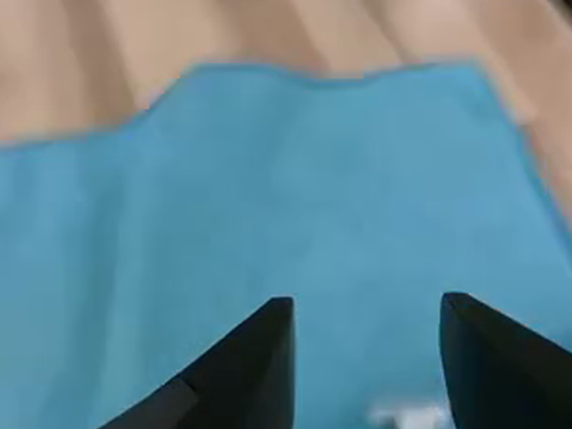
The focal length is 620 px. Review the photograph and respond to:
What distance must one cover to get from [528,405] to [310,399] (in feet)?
0.482

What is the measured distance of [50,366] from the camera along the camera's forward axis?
21.1cm

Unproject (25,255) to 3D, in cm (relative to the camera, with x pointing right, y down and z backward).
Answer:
(-9.6, 1.5, -23.2)

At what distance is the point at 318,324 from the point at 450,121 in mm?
119

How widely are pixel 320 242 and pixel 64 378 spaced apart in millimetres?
104

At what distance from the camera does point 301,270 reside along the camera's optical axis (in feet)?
0.775

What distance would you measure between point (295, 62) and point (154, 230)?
110 mm

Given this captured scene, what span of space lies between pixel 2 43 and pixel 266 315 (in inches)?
9.90

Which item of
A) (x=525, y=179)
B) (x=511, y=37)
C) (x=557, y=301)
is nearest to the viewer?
(x=557, y=301)

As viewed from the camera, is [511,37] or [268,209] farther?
[511,37]

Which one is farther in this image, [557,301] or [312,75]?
[312,75]

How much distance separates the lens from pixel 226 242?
0.790 ft

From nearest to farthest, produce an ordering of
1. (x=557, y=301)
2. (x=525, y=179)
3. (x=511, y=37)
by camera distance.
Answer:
1. (x=557, y=301)
2. (x=525, y=179)
3. (x=511, y=37)

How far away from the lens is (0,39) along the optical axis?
291mm

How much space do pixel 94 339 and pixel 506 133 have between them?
19.7cm

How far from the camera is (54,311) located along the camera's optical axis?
0.222m

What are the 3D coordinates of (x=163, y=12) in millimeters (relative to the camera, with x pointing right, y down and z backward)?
(-60, -100, -308)

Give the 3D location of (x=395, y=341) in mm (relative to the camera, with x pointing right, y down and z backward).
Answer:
(40, 46, -223)

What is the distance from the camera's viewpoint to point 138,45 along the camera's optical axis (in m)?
0.295

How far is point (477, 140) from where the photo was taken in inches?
10.91

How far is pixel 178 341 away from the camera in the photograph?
21.8cm

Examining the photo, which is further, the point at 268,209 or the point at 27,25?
the point at 27,25

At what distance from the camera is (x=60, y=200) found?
0.808 feet
